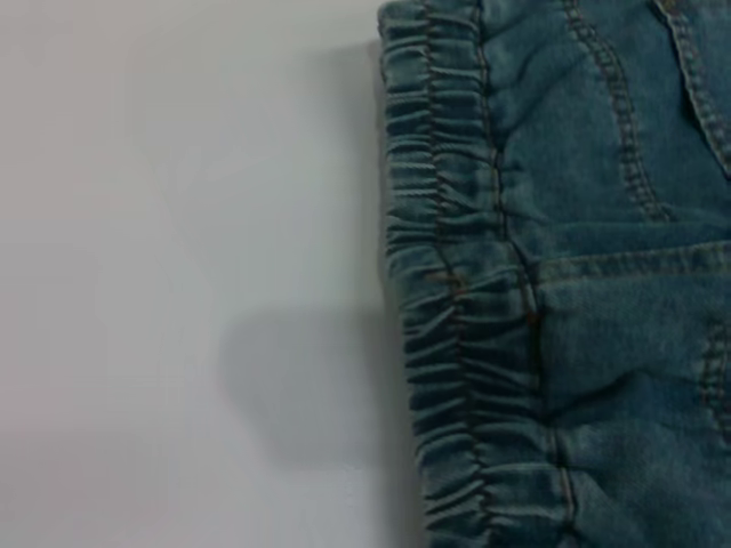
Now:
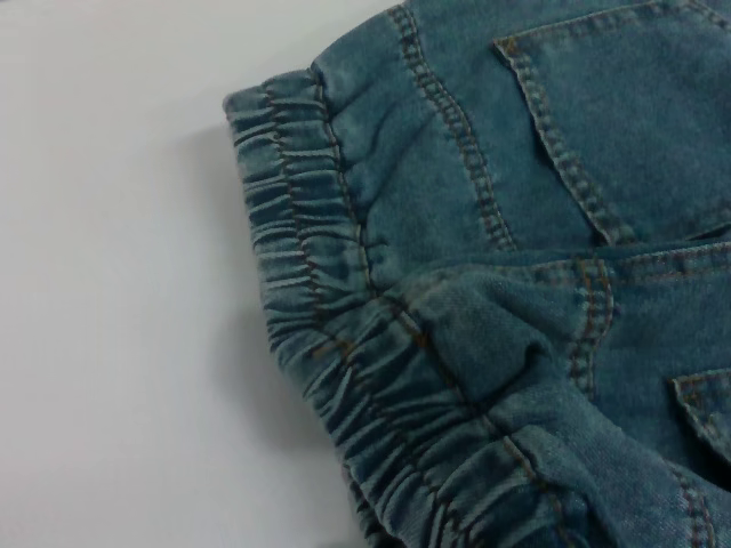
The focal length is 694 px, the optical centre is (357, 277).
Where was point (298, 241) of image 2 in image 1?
[431, 156]
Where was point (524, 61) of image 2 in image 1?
[681, 20]
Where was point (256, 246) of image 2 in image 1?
[389, 154]
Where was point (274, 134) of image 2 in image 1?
[425, 48]
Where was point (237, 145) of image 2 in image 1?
[386, 54]
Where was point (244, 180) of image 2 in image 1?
[388, 90]
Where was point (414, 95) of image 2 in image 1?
[565, 36]
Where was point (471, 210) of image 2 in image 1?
[613, 154]
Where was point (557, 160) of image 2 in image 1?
[704, 121]
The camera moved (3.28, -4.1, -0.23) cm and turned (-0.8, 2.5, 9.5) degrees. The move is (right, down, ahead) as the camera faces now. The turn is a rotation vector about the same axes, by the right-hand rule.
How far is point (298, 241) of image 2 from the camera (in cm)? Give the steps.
Same point in image 1: (431, 156)
Lens distortion: small
With the camera's turn undone = (431, 156) rotated by (0.8, -2.5, -9.5) degrees = (379, 138)
Disparity in y = 138 - 241 = -103 px
Pixels from centre = 138 - 277 = -139 px
Depth = (focal length × move down - pixels from centre × move ahead) / disparity = (694 × (-4.1) - (-139) × (-0.23)) / (-103) = (-2845.4 - 31.97) / (-103) = -2877.37 / (-103) = 27.9 cm
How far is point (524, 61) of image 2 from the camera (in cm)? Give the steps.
Same point in image 1: (681, 20)
Lens distortion: small
With the camera's turn undone = (681, 20) rotated by (0.8, -2.5, -9.5) degrees = (600, -33)
Disparity in y = -33 - 61 = -94 px
Pixels from centre = -33 - 277 = -310 px
Depth = (focal length × move down - pixels from centre × move ahead) / disparity = (694 × (-4.1) - (-310) × (-0.23)) / (-94) = (-2845.4 - 71.3) / (-94) = -2916.7 / (-94) = 31.0 cm
